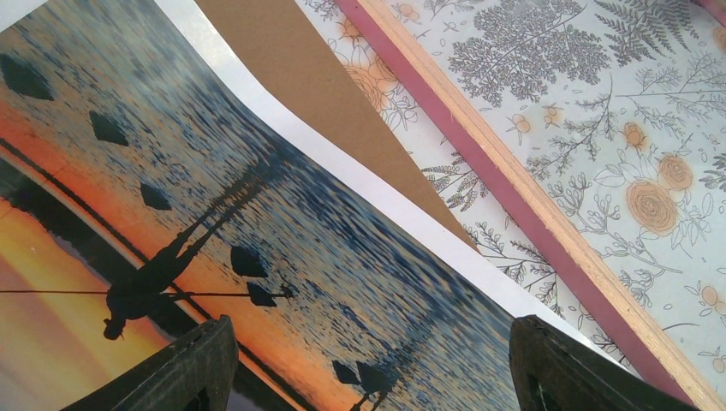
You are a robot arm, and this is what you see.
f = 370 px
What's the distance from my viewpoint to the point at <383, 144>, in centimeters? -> Approximately 22.7 cm
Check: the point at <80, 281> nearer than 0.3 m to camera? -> Yes
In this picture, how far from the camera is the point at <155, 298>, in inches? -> Approximately 6.9 in
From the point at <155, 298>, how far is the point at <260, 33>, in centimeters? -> Approximately 17.1 cm
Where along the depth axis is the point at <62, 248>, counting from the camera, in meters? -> Approximately 0.174 m
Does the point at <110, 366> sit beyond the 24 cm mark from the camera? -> No
